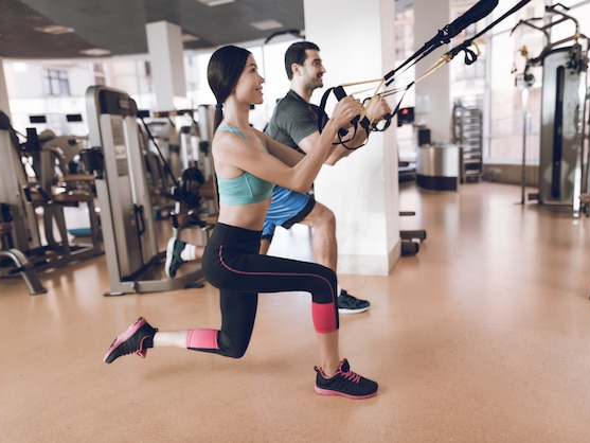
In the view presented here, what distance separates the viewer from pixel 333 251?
2722 millimetres

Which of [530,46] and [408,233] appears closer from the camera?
[408,233]

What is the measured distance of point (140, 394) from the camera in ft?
6.70

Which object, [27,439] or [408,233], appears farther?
[408,233]

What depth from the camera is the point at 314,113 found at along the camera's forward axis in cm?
253

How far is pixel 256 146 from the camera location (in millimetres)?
1661

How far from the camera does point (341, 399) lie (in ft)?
6.18

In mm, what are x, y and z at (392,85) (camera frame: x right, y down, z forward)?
(1130, -1578, 5188)

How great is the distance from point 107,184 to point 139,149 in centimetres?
55

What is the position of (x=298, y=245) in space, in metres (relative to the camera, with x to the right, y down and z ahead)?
(0.03, 0.25, 4.75)

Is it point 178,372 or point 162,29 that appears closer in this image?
point 178,372

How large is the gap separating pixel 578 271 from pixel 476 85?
10.8 meters

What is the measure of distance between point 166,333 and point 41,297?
2.13m

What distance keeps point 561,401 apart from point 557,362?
33cm

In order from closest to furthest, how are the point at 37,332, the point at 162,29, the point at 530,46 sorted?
the point at 37,332, the point at 162,29, the point at 530,46

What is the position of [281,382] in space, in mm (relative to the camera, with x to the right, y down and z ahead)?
(-63, 734, 2059)

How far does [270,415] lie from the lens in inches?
70.8

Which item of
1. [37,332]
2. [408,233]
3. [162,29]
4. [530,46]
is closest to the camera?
[37,332]

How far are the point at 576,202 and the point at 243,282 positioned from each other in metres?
4.86

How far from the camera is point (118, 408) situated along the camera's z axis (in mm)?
1943

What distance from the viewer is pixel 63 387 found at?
2.15m

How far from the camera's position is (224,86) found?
168 cm

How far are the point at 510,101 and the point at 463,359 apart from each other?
1129cm
